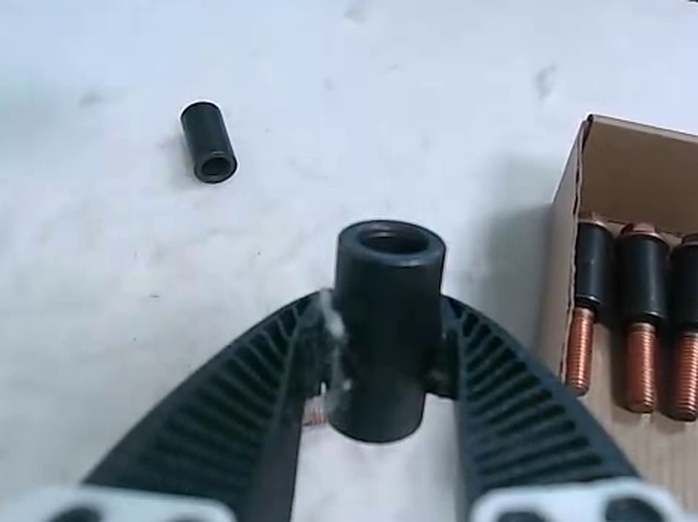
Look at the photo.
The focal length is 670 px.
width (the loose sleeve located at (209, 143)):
1.7 centimeters.
